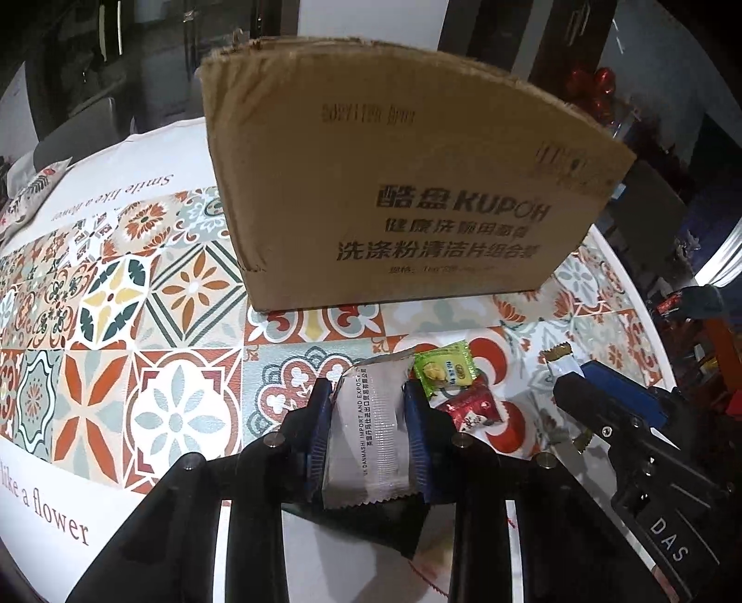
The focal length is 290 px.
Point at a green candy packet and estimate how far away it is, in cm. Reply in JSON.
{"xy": [443, 369], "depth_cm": 16.2}
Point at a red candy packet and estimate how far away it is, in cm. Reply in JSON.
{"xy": [471, 410], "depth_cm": 14.4}
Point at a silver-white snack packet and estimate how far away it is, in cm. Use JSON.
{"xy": [369, 431], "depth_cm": 10.3}
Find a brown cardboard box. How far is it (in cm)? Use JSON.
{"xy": [394, 185], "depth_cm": 11.0}
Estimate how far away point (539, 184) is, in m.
0.116
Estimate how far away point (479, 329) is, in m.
0.197
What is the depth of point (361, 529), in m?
0.114
